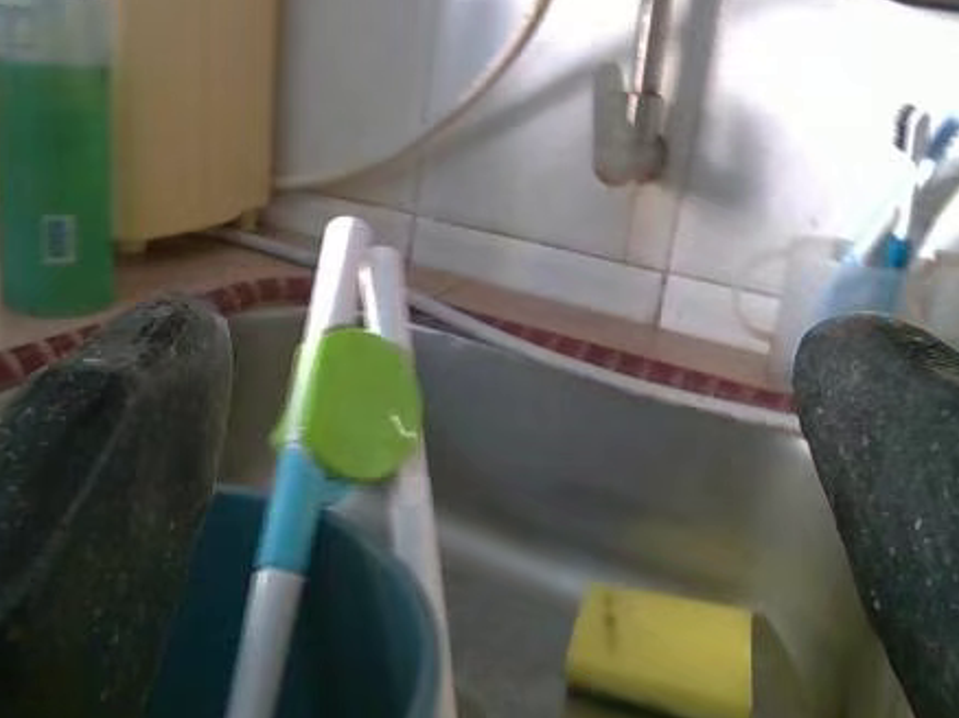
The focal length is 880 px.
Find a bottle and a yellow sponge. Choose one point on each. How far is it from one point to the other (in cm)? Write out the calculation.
Bottle: at (49, 29), depth ≈ 43.2 cm
Yellow sponge: at (666, 653), depth ≈ 46.0 cm
Offset across the image ≈ 44.5 cm
Depth offset = 46.0 - 43.2 = 2.8 cm
Distance = √(offset across the image² + depth offset²) = √(44.5² + 2.8²) = 44.6 cm
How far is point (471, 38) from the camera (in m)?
0.595
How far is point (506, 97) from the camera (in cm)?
59.1
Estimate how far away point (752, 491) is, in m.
0.469
